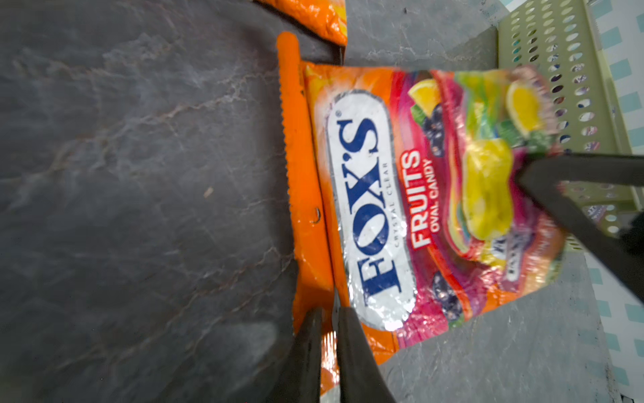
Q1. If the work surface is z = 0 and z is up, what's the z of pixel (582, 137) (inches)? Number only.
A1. 2.6

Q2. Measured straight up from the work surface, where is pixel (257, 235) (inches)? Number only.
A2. 0.0

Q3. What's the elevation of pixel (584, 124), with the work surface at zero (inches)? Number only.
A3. 2.7

